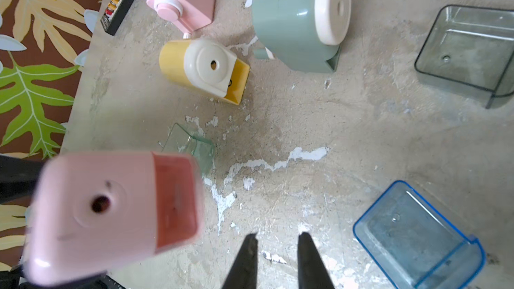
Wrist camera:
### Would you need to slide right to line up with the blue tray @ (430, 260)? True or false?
true

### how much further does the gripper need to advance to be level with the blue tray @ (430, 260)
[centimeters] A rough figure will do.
4

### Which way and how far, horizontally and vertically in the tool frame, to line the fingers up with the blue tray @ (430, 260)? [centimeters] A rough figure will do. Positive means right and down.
11, 7

